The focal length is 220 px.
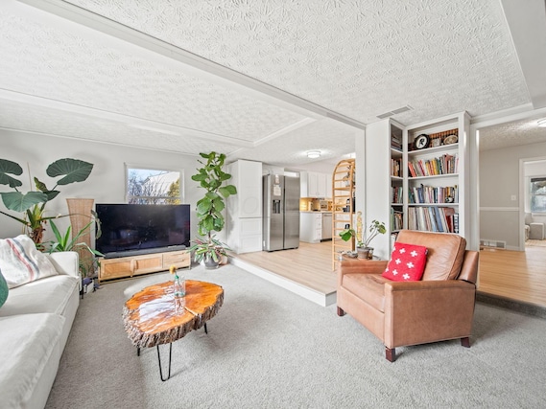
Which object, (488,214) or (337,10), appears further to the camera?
(488,214)

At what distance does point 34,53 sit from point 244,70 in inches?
64.6

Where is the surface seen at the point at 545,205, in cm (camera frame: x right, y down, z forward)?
(828, 3, 698)

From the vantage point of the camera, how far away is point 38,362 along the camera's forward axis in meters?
1.12

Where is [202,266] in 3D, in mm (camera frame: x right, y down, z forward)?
(-1377, 1223, 4381)

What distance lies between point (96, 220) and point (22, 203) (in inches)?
35.6

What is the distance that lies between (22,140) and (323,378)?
16.7 feet

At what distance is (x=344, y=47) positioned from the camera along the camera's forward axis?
65.7 inches

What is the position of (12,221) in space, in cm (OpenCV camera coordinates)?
(-393, 26, 331)

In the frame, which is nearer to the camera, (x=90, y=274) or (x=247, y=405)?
(x=247, y=405)

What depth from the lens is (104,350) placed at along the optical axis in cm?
184

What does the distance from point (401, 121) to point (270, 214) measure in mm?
3133

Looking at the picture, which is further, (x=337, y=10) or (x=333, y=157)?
(x=333, y=157)

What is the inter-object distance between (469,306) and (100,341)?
317 centimetres

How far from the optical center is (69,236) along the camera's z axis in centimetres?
323

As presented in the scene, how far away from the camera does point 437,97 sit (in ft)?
8.00

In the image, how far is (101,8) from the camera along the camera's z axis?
1.34 meters

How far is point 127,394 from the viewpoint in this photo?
1.41 metres

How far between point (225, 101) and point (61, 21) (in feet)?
4.74

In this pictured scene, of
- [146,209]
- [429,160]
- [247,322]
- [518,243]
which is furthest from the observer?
[518,243]

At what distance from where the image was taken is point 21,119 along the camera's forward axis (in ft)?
9.65

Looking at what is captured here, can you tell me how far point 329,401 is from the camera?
4.49ft

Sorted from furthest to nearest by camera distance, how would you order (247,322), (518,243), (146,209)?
(518,243) → (146,209) → (247,322)
